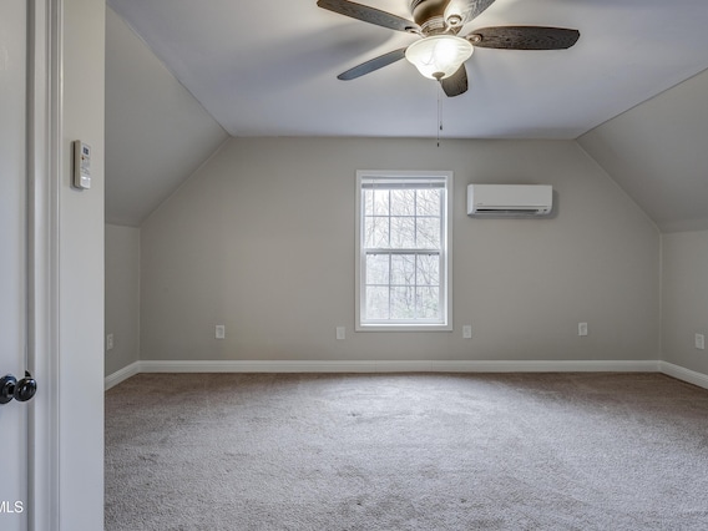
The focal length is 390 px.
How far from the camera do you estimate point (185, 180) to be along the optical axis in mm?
3876

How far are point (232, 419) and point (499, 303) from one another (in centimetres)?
267

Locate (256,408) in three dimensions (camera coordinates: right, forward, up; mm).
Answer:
(-734, 2972, -1074)

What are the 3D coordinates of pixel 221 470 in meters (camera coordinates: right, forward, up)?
(-0.71, 2.11, -1.10)

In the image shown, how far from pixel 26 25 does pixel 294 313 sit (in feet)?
10.4

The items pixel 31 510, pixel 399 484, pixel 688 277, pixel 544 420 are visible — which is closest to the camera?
pixel 31 510

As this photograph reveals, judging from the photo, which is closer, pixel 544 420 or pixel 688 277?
pixel 544 420

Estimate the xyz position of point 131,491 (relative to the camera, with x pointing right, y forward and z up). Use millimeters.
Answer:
(-1078, 1922, -1097)

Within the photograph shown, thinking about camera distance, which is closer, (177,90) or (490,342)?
(177,90)

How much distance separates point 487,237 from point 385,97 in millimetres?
1775

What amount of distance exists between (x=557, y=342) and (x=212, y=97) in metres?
3.82

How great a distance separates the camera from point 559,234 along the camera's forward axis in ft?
12.9

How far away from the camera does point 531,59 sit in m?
2.36

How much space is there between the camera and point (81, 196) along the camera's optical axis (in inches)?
43.1

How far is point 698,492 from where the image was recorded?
191 cm

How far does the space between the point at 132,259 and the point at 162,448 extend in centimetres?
205

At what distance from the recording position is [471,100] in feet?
9.72

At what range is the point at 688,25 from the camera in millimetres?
2004

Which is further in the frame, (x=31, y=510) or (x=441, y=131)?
(x=441, y=131)

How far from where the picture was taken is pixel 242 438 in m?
2.49

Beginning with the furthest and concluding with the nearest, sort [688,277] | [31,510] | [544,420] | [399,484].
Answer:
[688,277] → [544,420] → [399,484] → [31,510]

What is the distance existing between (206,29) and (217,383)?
276 centimetres

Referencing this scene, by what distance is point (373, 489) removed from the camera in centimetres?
194
